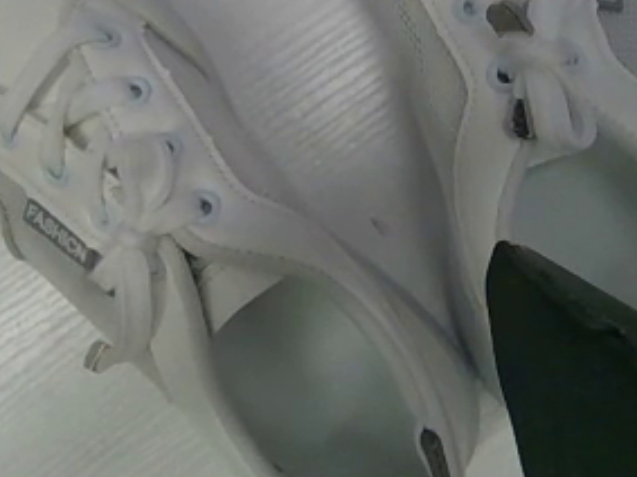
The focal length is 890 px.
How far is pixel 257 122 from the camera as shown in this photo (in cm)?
29.9

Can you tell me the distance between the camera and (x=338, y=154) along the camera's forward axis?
299 millimetres

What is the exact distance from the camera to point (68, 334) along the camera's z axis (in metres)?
0.306

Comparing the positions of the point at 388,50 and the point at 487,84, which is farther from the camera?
the point at 388,50

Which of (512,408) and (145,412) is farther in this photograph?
(145,412)

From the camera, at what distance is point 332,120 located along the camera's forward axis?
0.979ft

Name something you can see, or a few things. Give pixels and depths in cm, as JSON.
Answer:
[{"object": "white sneakers", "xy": [100, 172], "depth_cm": 23.1}]

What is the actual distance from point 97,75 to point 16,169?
0.039 m

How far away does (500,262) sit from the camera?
14.6 centimetres

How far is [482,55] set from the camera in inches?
8.86

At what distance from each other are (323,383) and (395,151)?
0.264 feet

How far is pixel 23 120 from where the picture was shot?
24.0cm

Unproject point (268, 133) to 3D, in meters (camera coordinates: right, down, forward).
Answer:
(-0.017, -0.036, 0.299)

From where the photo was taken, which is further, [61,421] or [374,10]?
[61,421]

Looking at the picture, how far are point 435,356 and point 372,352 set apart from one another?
0.179 feet

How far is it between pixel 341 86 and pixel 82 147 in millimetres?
98

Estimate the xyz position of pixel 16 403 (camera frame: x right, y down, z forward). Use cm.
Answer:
(-10.5, 5.7, 30.8)

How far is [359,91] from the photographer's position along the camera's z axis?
29.8 centimetres
